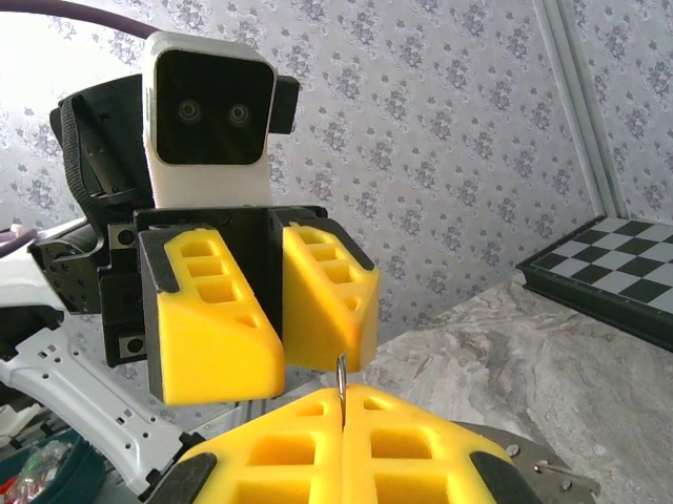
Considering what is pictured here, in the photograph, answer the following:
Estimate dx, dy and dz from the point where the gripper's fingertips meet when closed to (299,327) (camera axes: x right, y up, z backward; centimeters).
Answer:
(-1.5, 0.8, -5.6)

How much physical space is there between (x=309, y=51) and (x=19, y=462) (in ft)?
2.95

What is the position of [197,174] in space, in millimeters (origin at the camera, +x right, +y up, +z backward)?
(-57, 31, -166)

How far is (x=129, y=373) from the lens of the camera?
73.0 cm

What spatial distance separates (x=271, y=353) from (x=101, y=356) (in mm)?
718

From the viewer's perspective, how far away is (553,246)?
678mm

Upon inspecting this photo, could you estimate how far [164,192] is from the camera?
163 millimetres

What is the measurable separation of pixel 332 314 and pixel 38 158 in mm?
711

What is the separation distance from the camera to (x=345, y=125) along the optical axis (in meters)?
0.69

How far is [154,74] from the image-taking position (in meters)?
0.14

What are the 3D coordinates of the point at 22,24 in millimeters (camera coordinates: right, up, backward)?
(-456, 330, -591)

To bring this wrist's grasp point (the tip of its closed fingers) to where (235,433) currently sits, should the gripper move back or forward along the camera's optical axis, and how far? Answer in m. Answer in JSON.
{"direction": "back", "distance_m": 0.022}

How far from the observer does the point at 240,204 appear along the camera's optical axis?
175 mm

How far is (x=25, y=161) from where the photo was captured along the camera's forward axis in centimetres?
63.5

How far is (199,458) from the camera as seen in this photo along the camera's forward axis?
63 mm

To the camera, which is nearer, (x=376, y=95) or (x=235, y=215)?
(x=235, y=215)

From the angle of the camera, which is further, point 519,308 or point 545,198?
point 545,198

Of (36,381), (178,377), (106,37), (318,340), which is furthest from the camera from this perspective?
(106,37)

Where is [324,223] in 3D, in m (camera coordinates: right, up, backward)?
(-0.006, 0.012, -0.172)

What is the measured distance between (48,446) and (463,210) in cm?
86.3

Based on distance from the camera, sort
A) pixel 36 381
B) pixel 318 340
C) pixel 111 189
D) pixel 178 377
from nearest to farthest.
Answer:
pixel 178 377
pixel 318 340
pixel 111 189
pixel 36 381

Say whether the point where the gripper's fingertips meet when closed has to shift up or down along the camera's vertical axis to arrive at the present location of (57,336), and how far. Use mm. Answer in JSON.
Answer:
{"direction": "down", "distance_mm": 53}

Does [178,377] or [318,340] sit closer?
[178,377]

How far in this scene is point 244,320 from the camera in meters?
0.11

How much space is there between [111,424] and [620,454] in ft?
1.62

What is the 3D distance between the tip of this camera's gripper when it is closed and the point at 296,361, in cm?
6.4

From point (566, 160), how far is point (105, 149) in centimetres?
77.8
